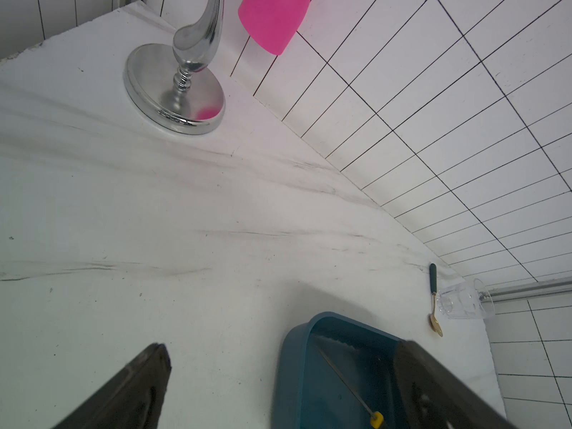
### So how far away from us is point <150, 213> in this picture?
286 millimeters

### depth check: point <345, 330> vs point <353, 187>, which is farther
point <353, 187>

### Is point <553, 127> at a shallower depth than point <121, 342>?
no

### Are the camera and point <262, 204> separated by more than 200 millimeters?
yes

### Measure point <121, 342> to point <553, 127>, straight line.
717 millimeters

### What distance separates point <58, 282> from the camera?
212 millimeters

### How far does point <150, 213> sit from point <262, 204>?
172 millimeters

